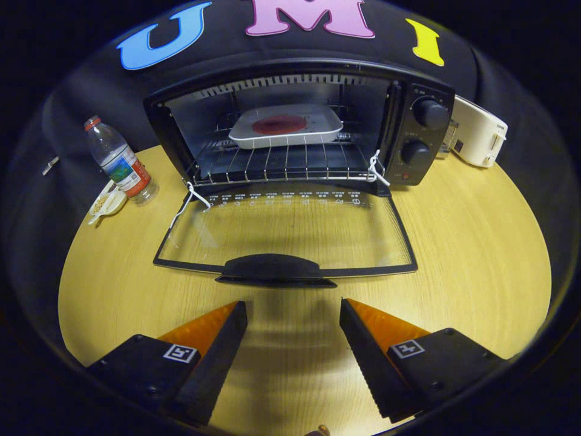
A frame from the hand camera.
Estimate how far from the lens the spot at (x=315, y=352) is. Roughly 5.8 inches.
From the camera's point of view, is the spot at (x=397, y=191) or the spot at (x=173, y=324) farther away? The spot at (x=397, y=191).
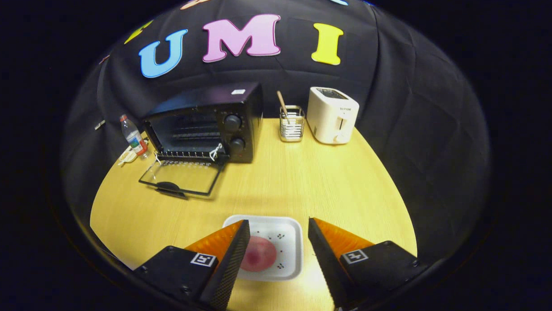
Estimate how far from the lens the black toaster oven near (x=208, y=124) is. Roughly 18.7 inches.
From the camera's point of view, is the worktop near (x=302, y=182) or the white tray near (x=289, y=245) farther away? The worktop.
